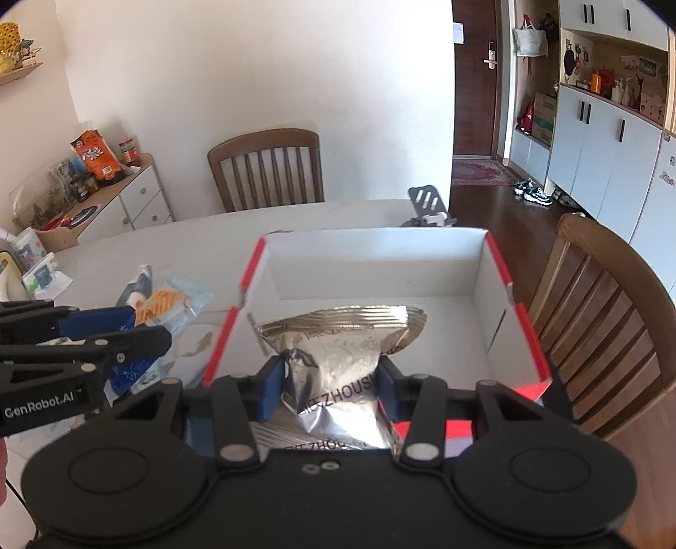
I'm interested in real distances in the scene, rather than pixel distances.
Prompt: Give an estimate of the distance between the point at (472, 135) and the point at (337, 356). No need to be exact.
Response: roughly 3164 mm

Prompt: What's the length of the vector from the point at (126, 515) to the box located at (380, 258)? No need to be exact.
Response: roughly 370 mm

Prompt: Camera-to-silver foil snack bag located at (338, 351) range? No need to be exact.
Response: roughly 135 mm

